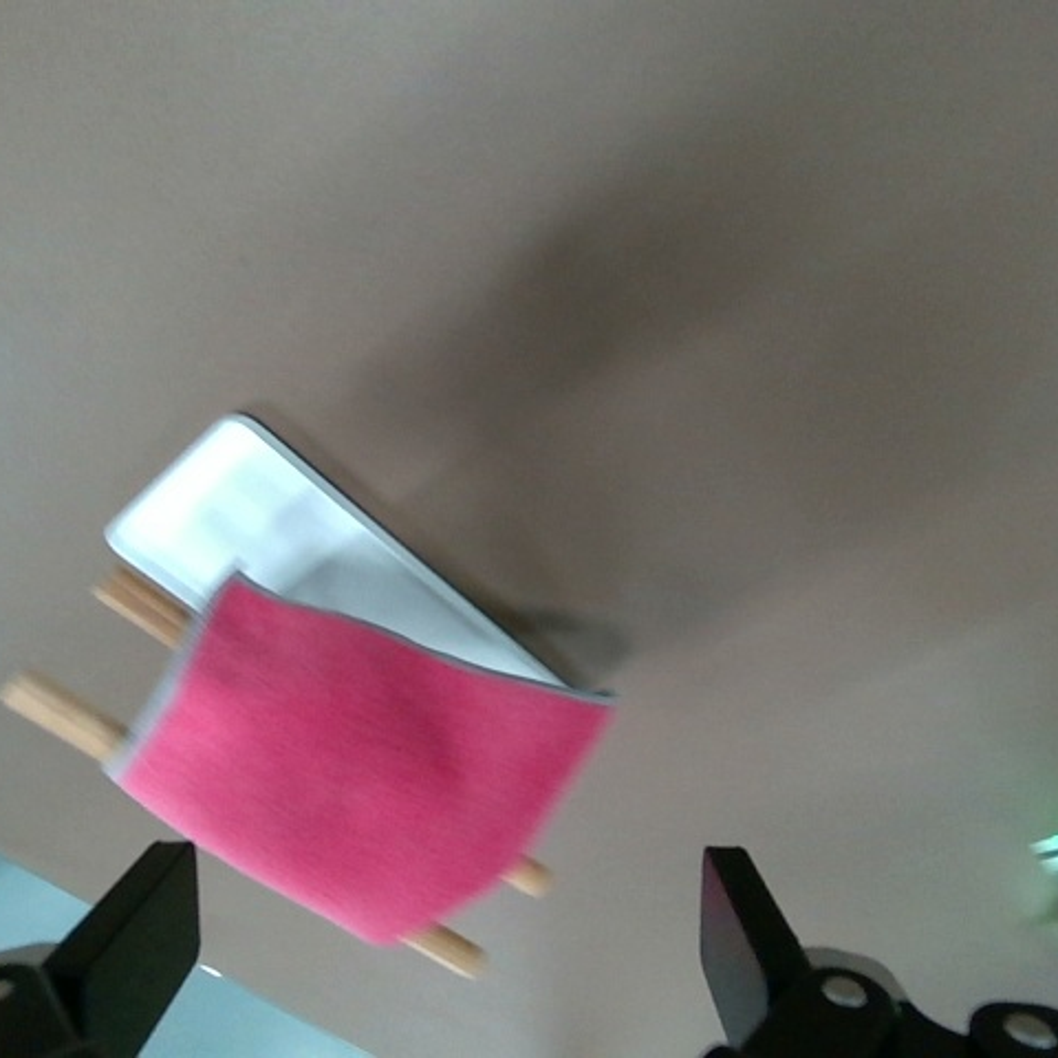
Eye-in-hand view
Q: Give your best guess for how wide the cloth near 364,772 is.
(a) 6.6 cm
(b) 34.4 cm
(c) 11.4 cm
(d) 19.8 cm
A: (c)
